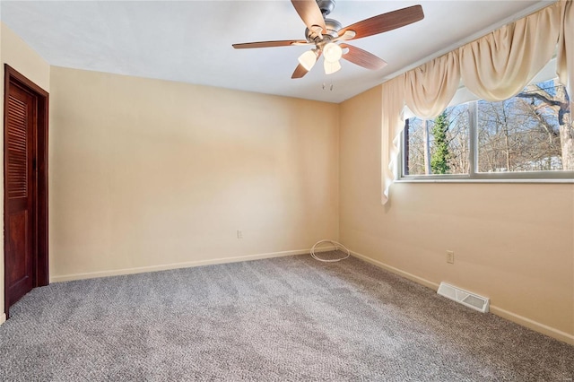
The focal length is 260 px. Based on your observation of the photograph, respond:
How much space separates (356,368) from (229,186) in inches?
102

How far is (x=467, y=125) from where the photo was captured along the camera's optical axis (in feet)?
8.36

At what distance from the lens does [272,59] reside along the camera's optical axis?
2676 millimetres

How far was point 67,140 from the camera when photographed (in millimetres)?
2887

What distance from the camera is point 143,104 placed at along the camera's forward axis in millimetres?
3170

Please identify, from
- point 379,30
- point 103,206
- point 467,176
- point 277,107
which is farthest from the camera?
point 277,107

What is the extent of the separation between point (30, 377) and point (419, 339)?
239 centimetres

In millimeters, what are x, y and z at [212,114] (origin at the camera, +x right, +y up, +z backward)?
(-995, 1018, -3480)

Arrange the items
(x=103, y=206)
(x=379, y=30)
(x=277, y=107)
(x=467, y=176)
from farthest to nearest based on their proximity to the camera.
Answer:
(x=277, y=107) → (x=103, y=206) → (x=467, y=176) → (x=379, y=30)

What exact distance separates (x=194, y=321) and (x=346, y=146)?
3089mm

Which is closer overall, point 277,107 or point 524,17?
point 524,17

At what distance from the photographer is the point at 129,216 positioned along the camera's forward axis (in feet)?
10.3

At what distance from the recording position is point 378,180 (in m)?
3.42

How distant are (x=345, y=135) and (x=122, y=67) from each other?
3002 millimetres

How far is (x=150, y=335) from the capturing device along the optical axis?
188cm

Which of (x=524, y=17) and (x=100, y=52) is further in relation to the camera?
(x=100, y=52)

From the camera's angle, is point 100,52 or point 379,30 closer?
point 379,30

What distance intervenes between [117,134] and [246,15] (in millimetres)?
2103

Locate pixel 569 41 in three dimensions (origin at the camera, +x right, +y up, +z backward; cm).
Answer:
(184, 97, -170)

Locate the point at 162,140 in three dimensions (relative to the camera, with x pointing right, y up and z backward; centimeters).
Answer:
(-154, 63, -325)

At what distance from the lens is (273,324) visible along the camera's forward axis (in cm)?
204

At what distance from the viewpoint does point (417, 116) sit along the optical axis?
2.75 metres

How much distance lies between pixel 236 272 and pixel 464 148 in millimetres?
2828
